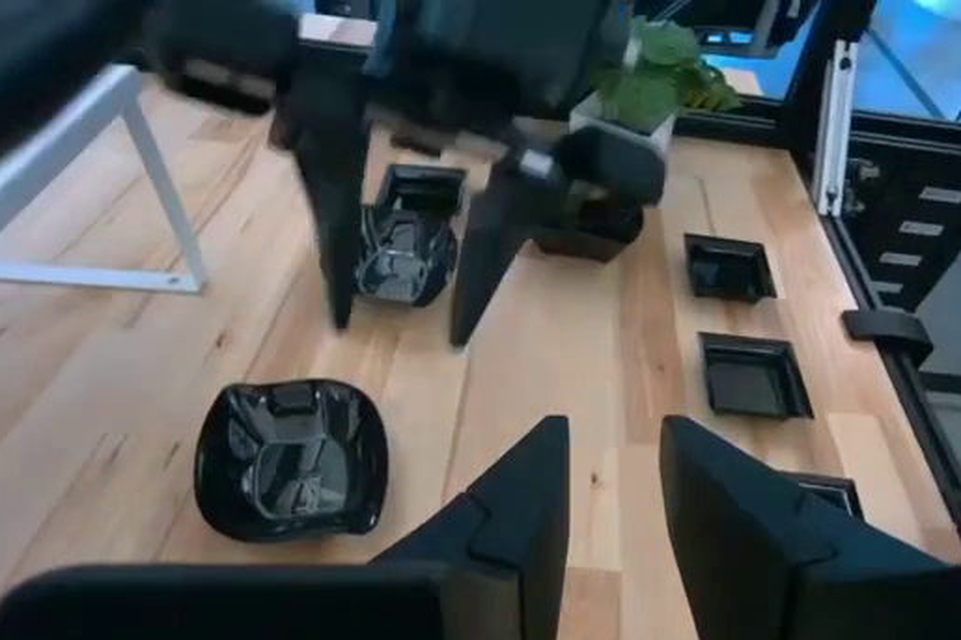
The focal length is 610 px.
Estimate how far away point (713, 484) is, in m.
0.078
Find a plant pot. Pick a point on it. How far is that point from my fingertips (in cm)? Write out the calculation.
Where the fingertips would meet: pixel (620, 447), depth ≈ 11.0 cm
Plant pot: pixel (603, 230), depth ≈ 42.7 cm
Forward = object depth − fingertip depth = 42.7 − 11.0 = 31.7 cm
Right of the fingertips ≈ 1.8 cm
Down from the fingertips ≈ -9.8 cm
Distance = √(forward² + right² + down²) = √(31.7² + 1.8² + (-9.8)²) = 33.2 cm
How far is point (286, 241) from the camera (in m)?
0.424
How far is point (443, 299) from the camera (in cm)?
40.1
